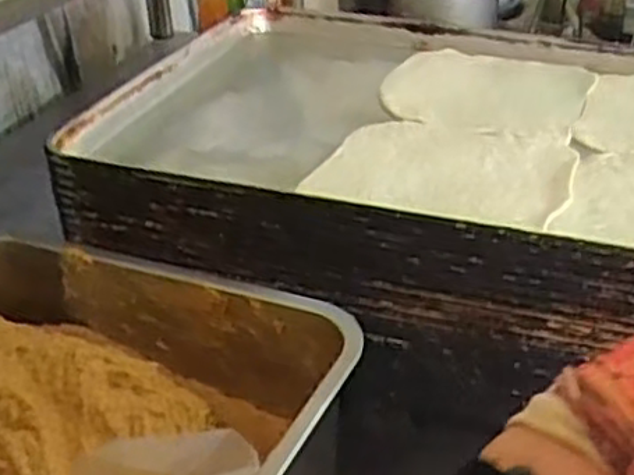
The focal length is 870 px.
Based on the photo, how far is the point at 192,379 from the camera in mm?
695

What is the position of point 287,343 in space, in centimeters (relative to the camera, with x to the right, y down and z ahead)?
(-2.0, 7.6, 63.3)

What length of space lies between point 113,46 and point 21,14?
679 millimetres

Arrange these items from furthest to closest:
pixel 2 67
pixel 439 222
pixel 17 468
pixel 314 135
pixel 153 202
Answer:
pixel 2 67 → pixel 314 135 → pixel 153 202 → pixel 439 222 → pixel 17 468

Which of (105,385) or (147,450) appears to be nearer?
(147,450)

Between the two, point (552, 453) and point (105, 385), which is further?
point (105, 385)

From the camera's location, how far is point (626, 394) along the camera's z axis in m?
0.327

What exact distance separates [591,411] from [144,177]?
438 mm

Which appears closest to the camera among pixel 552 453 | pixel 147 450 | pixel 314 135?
pixel 552 453

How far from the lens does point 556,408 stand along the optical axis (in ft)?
1.094

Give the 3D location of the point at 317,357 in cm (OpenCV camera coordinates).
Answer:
(0.1, 8.4, 61.5)

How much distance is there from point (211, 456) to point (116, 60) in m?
1.130

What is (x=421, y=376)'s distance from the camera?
0.687m

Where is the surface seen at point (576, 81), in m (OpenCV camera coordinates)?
(0.268, -0.163, 0.884)

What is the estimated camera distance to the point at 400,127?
795mm

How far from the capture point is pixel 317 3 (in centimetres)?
223.2

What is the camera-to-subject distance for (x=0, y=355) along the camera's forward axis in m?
0.618

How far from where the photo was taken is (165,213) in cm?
69.1

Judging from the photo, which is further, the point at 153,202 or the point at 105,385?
the point at 153,202

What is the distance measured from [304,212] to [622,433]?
0.360m

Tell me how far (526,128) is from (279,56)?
0.335 meters

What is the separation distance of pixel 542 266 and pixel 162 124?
395 mm

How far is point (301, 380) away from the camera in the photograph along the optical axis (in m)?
0.638
